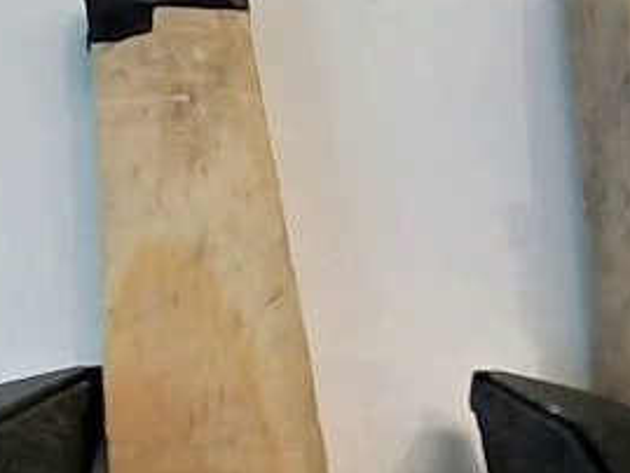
In camera coordinates, the short crossbar seen at (x=197, y=221) has a depth of 10 centimetres.
Along the camera's viewing axis, the surface at (x=565, y=357) is 12 centimetres out.
The camera is separated from the surface at (x=518, y=221) by 13 centimetres.
In camera coordinates, the surface at (x=382, y=244) has a depth of 12 centimetres.
